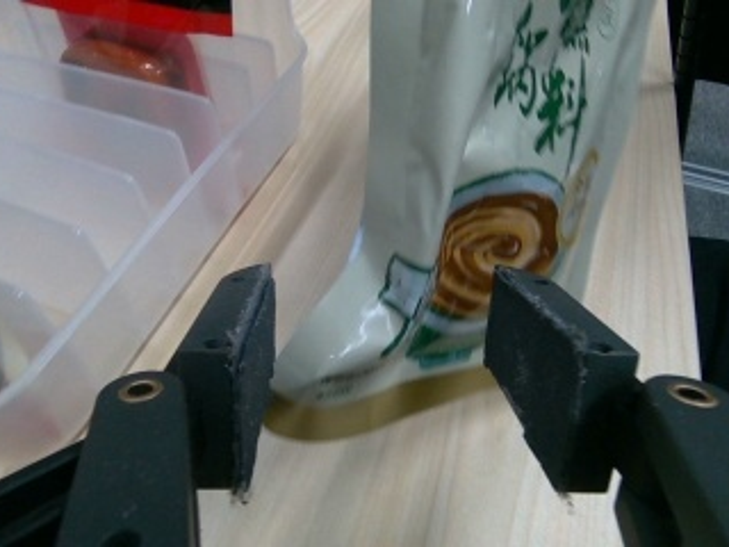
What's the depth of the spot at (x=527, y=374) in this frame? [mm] about 88 mm
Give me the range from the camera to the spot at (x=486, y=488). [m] about 0.165 m
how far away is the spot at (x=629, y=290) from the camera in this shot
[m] about 0.220 m
